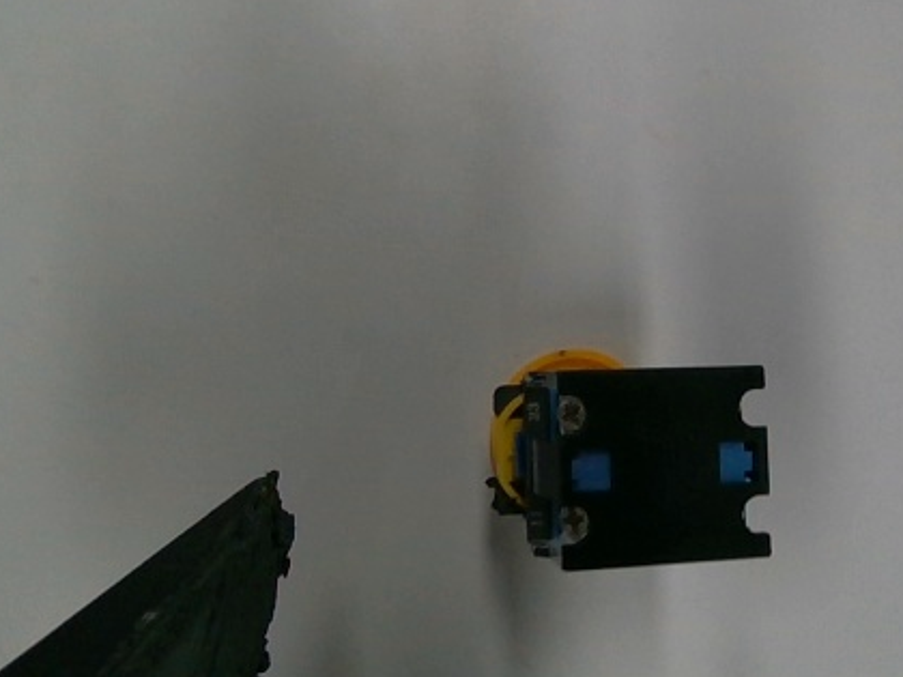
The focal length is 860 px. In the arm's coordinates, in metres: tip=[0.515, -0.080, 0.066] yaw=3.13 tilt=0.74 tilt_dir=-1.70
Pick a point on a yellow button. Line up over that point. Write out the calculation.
Yellow button: at (658, 465)
Spot straight below the gripper: (599, 514)
Error right in the image ≈ 0.008 m
Error up in the image ≈ 0.007 m
Image right, in the arm's axes = (cos(yaw), sin(yaw)) = (cos(3.13), sin(3.13)) = (-1.000, 0.012)
Image up, in the arm's axes = (-sin(yaw), cos(yaw)) = (-0.012, -1.000)
Move = error right · image right + error up · image up = 0.008 · (-1.000, 0.012) + 0.007 · (-0.012, -1.000) = (-0.008, -0.007) m
Goal = tip + move = (0.515, -0.080) + (-0.008, -0.007) = (0.507, -0.087) m
Distance to move = √((-0.008)² + (-0.007)²) = 0.011 m
Lined up before moving (within 0.02 m)? 0.011 < 0.02, so yes
